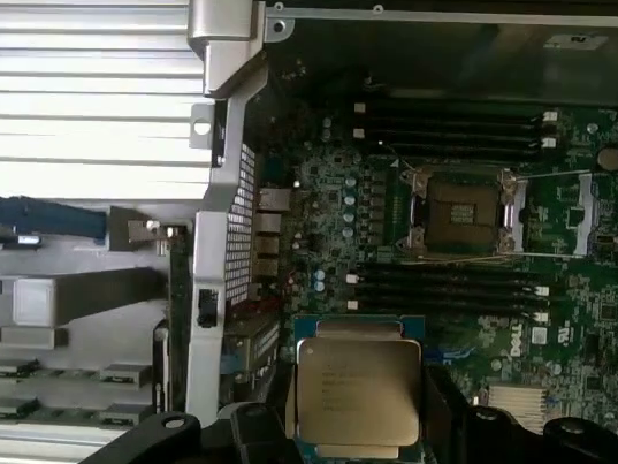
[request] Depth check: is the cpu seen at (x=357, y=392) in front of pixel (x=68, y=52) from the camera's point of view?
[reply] yes
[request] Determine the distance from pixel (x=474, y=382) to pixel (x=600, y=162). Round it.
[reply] Just about 20 cm.
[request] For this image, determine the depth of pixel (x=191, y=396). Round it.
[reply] It's roughly 23 cm from the lens.
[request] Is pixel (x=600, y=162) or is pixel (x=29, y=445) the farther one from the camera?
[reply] Probably pixel (x=29, y=445).
